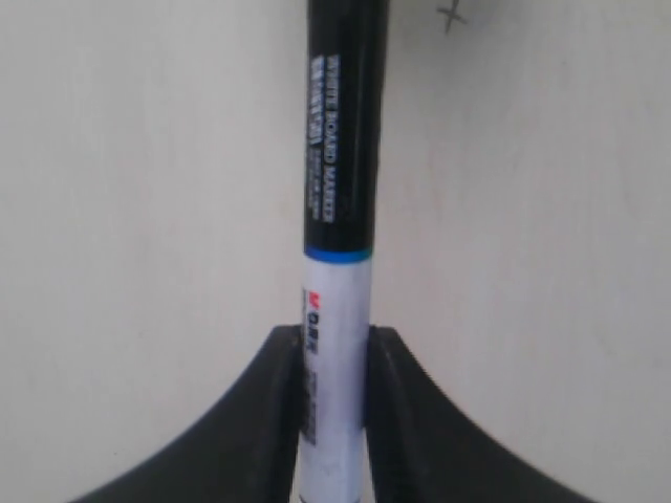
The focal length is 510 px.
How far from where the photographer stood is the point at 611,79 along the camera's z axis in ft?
0.463

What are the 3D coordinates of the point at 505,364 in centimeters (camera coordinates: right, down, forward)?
(5.8, 4.6, 17.4)

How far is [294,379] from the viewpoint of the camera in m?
0.095

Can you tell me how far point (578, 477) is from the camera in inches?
7.13

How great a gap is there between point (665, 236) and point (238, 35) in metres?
0.139

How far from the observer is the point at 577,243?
0.514 ft

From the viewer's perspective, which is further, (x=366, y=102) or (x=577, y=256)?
(x=577, y=256)

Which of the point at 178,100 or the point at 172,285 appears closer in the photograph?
the point at 178,100

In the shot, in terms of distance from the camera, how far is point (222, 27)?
6.26 inches

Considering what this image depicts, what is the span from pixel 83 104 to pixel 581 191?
0.163 meters

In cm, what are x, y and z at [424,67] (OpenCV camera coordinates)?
(2.6, -4.7, 15.0)

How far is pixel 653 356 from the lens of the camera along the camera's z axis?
16.2cm

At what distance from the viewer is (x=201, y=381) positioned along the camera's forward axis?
0.205 metres

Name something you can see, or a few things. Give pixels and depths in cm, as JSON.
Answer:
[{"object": "marker", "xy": [341, 158], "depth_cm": 9.2}]

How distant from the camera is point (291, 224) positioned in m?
0.175

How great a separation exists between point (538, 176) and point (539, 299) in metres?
0.040

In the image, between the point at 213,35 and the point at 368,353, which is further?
the point at 213,35
